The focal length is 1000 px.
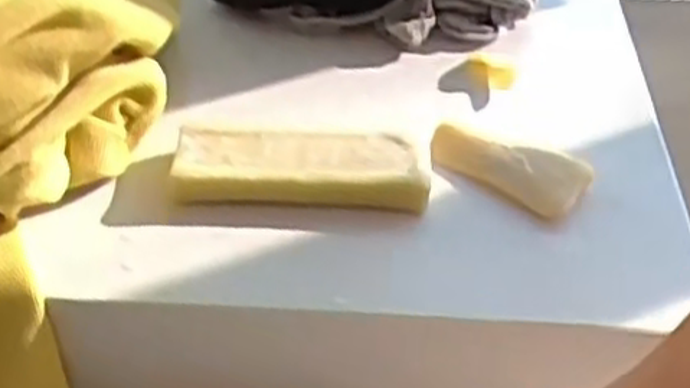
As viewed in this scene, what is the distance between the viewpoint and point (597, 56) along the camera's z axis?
111.6cm

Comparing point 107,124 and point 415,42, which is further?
point 415,42

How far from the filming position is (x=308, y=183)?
0.497m

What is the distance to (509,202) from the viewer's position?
20.05 inches

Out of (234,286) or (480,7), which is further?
(480,7)

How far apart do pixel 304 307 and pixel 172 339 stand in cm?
6.7

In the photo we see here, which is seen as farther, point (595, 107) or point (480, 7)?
point (595, 107)

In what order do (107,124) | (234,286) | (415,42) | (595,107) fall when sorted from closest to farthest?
(234,286), (107,124), (415,42), (595,107)

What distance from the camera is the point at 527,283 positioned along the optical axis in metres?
0.472

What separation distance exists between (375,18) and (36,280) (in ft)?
0.962

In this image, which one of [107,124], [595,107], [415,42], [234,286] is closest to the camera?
[234,286]

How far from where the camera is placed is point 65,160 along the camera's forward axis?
492 millimetres

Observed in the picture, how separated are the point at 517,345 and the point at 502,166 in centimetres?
10.1

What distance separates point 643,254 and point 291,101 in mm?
217

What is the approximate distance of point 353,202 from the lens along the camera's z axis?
19.75 inches

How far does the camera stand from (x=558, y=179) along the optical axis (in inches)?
19.91

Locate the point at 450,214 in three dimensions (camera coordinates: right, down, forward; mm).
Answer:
(52, 10, 505)

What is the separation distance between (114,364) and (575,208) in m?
0.239

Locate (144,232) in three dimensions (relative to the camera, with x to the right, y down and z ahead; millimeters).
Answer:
(-99, 19, 491)

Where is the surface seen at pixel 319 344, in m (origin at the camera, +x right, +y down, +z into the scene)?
(-0.012, 0.069, 0.464)

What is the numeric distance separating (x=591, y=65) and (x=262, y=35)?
22.71 inches

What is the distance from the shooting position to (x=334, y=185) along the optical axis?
0.499 metres

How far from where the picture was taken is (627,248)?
1.619 feet
